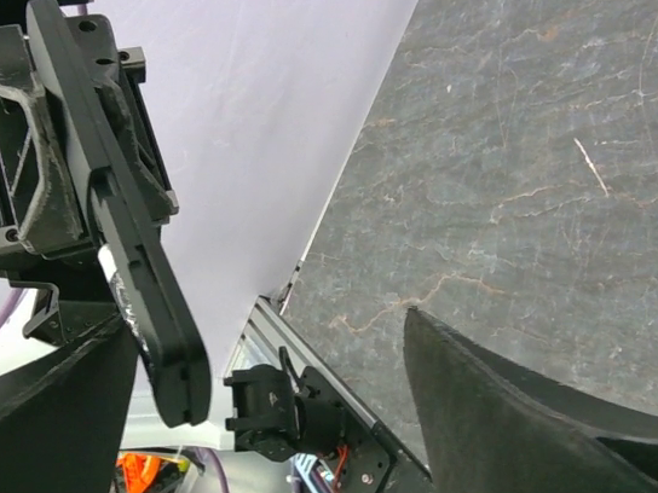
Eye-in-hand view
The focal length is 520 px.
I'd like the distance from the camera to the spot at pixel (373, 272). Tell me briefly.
In this image, the depth of the spot at pixel (373, 272) is roughly 66.0 centimetres.
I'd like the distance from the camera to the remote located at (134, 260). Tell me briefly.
In this image, the depth of the remote located at (134, 260) is roughly 10.9 centimetres.
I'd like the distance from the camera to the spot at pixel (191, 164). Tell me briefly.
In this image, the depth of the spot at pixel (191, 164) is roughly 75.9 centimetres.
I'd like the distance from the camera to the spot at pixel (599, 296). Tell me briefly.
In this image, the depth of the spot at pixel (599, 296) is roughly 43.2 centimetres.
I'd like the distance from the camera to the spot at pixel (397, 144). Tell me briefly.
In this image, the depth of the spot at pixel (397, 144) is roughly 70.1 centimetres.
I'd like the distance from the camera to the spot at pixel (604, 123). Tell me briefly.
In this image, the depth of the spot at pixel (604, 123) is roughly 47.6 centimetres.
